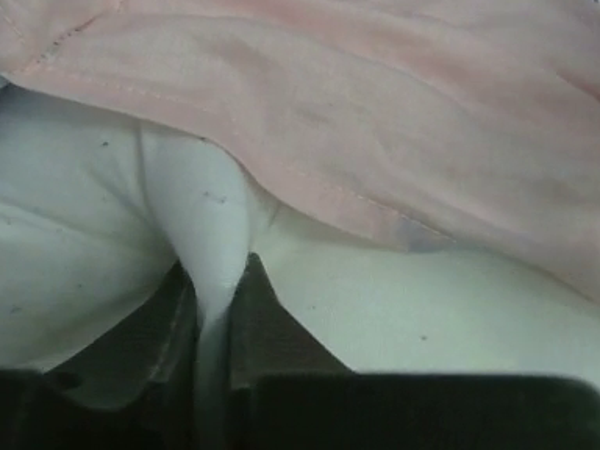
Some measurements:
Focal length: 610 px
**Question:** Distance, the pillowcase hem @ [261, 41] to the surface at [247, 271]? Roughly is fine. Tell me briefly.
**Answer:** Looks like 54mm.

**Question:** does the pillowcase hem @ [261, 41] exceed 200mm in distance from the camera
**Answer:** No

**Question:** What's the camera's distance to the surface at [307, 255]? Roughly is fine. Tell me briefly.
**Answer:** Its depth is about 148mm.

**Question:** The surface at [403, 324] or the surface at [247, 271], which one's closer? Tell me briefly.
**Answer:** The surface at [247, 271] is closer to the camera.

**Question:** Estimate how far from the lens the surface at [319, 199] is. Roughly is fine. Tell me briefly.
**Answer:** 143mm or so.

